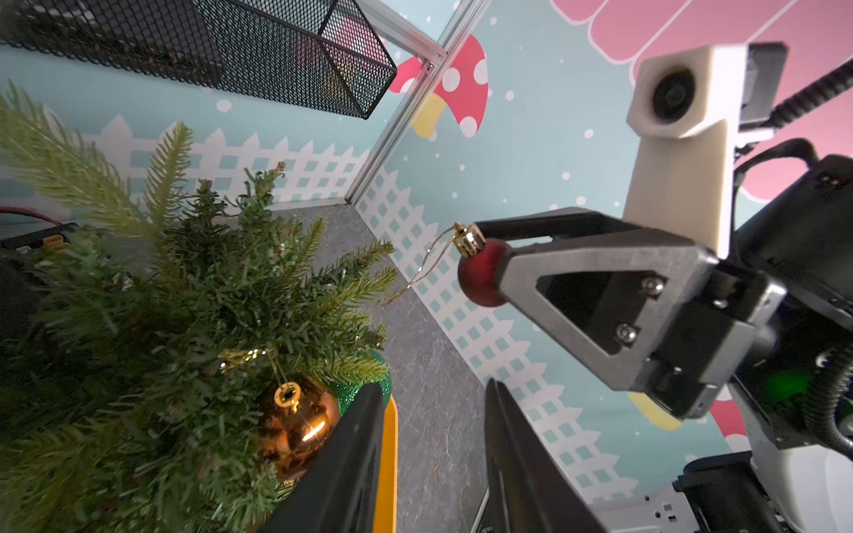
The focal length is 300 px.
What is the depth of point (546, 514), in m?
0.054
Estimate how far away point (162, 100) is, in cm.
40.8
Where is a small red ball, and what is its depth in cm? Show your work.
Location: (478, 267)
Edges: (480, 305), (486, 240)
Apparent size = √((486 − 480)² + (305 − 240)²) = 65 px
True size ≈ 2.6 cm
Distance = focal length × true size / apparent size = 300 × 2.6 / 65 = 12.0 cm
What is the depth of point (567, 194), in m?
0.621
